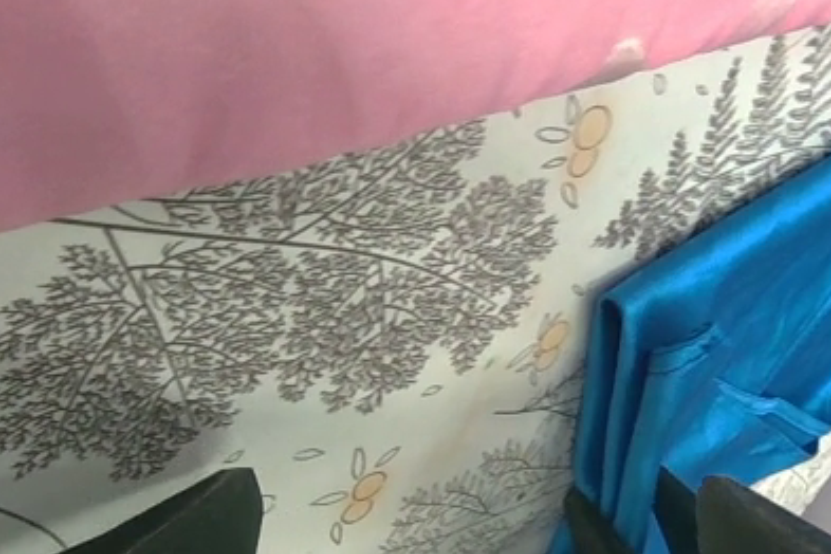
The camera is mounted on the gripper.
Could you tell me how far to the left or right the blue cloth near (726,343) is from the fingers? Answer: 7.9 cm right
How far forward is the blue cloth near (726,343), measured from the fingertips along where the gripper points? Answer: 10.1 cm
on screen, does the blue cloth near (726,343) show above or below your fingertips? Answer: above
